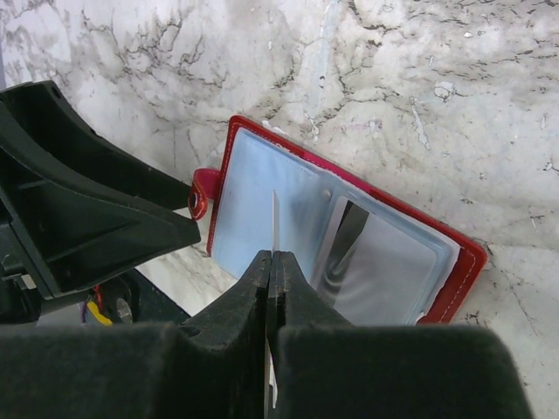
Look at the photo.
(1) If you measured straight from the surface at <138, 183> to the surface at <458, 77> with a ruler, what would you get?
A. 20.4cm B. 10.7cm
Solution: A
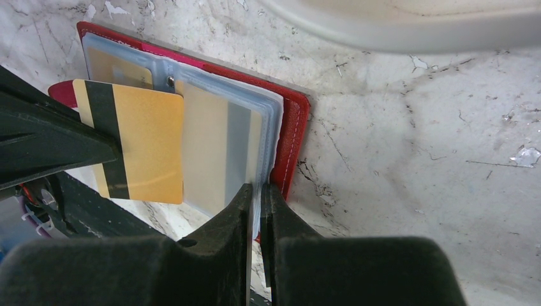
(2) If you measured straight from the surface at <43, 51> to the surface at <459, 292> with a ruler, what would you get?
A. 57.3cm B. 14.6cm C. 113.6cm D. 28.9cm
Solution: D
